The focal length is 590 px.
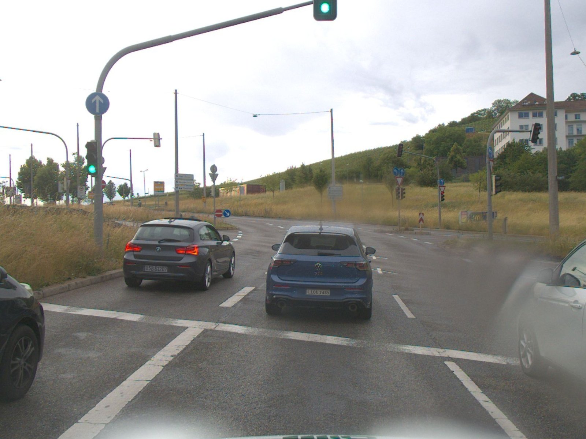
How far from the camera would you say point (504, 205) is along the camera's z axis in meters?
65.7

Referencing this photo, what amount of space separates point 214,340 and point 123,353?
4.06ft

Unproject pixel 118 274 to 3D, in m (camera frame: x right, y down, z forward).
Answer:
(-4.14, 1.24, 14.10)

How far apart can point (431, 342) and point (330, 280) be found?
1814mm

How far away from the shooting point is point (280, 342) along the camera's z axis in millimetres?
8698

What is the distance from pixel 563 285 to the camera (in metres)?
5.69

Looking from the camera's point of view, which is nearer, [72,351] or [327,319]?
[72,351]

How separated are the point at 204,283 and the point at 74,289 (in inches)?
101

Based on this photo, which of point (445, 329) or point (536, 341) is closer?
point (536, 341)

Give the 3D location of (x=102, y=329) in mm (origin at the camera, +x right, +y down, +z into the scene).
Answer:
(-2619, 1439, 8156)

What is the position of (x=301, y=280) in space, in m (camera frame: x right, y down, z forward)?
(0.13, 0.87, 8.95)

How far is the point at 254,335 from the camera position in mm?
7922

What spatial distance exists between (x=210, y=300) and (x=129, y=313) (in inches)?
84.6

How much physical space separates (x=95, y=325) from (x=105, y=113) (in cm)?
822

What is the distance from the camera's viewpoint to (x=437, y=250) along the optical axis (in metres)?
26.0

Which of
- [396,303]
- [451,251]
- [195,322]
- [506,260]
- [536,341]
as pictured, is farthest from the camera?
[451,251]

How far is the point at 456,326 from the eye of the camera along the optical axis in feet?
30.5

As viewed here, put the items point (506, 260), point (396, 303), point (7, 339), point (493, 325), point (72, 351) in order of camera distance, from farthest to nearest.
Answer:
point (506, 260) > point (396, 303) > point (493, 325) > point (72, 351) > point (7, 339)

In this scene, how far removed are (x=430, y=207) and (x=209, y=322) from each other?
6303 cm

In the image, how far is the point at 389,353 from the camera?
7.16m

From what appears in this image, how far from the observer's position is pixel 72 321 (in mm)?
8662

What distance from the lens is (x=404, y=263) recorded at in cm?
2059

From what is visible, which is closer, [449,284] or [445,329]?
[445,329]
